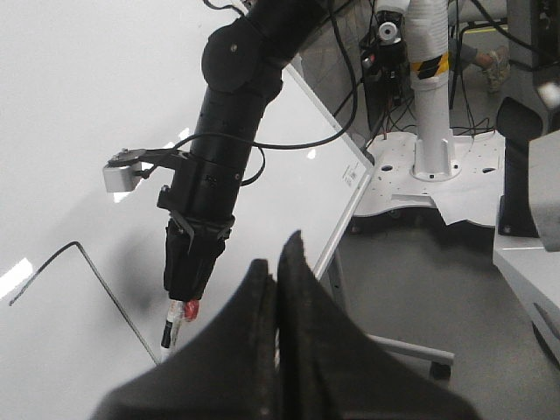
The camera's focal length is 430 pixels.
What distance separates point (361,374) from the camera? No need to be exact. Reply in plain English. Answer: Around 7 cm.
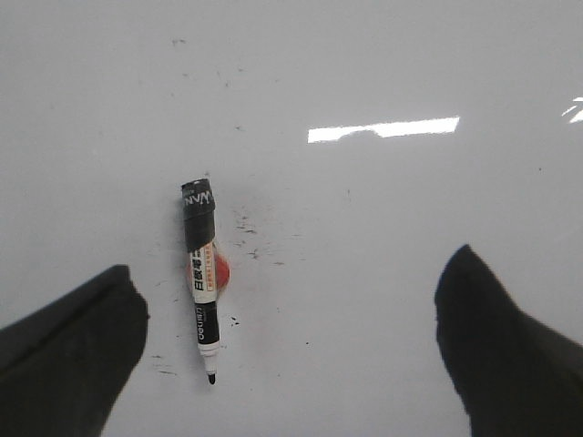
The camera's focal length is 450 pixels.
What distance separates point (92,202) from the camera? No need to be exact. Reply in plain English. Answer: Around 31 cm.
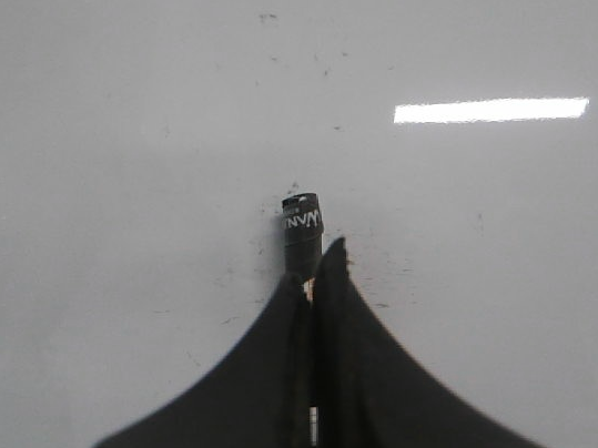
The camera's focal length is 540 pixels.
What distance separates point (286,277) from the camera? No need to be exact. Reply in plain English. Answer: Around 12 cm.
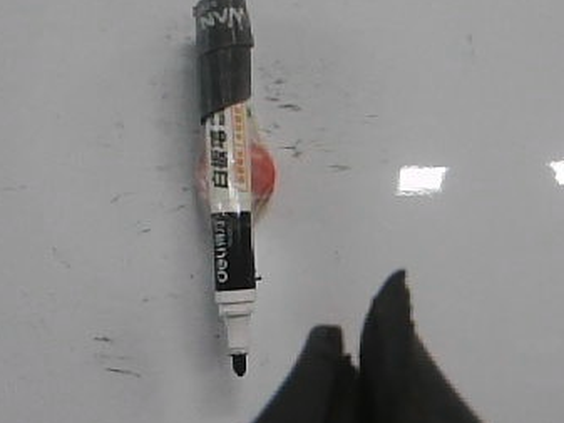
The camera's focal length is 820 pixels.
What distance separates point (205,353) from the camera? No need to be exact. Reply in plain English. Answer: Around 32 cm.
